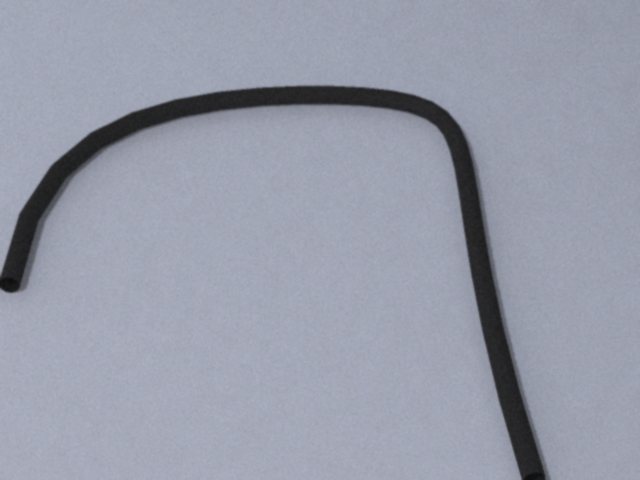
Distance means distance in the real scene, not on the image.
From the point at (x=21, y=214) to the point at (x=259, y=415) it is 10.8 centimeters.
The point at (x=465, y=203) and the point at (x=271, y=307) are 7.4 centimeters apart.
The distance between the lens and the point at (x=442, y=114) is 56.5 centimeters.
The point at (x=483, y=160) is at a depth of 55.6 centimeters.
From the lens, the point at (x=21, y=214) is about 52.1 centimeters away.
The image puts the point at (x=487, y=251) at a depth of 51.5 centimeters.
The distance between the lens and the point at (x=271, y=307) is 50.1 centimeters.
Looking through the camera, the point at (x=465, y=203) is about 53.1 centimeters away.
